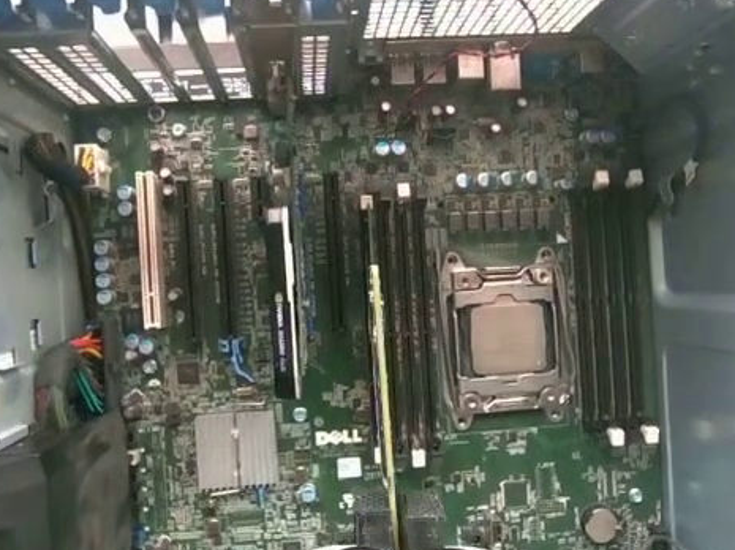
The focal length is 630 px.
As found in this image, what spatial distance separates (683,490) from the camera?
358 mm

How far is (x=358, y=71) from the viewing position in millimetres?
353

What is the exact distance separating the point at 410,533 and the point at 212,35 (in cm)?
21.5

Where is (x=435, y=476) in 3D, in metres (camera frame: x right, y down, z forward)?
(0.039, 0.117, 0.362)

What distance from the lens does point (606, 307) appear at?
373mm

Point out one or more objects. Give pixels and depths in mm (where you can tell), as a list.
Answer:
- ram [384,397]
- socket [503,335]: 361 mm

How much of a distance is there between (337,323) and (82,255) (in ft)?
0.476

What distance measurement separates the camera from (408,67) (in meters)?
0.348

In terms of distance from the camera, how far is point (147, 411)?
34.9 cm

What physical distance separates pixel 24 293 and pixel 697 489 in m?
0.361

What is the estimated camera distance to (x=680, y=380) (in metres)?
0.355

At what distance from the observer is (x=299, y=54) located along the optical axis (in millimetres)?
283

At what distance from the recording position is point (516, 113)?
0.370 m

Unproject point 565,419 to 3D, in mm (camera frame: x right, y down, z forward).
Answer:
(116, 85, 371)

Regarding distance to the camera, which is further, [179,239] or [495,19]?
[179,239]

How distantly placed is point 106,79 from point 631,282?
30.9cm

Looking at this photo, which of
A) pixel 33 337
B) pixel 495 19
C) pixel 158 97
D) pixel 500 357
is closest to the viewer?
pixel 33 337

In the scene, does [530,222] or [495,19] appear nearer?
[495,19]
